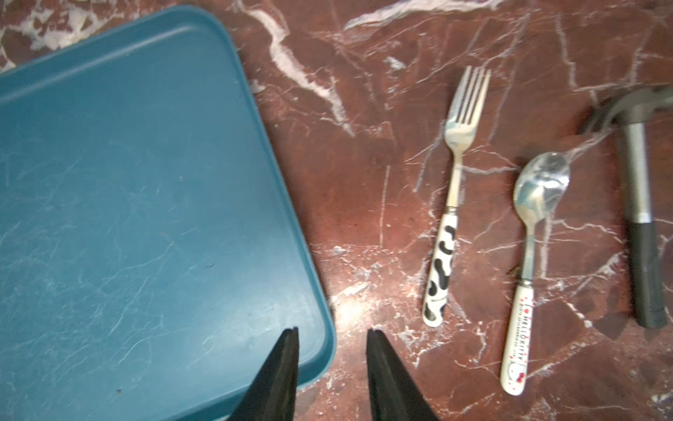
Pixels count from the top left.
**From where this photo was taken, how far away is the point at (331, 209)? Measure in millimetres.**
Approximately 185 millimetres.

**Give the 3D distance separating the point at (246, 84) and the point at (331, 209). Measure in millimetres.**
Around 102 millimetres.

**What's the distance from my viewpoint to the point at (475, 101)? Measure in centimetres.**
I'd estimate 17.8 centimetres.

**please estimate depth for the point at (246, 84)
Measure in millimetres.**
The depth is 163 millimetres.

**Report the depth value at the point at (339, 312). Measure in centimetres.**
Around 19.0 centimetres.

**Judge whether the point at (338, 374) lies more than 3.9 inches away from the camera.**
Yes

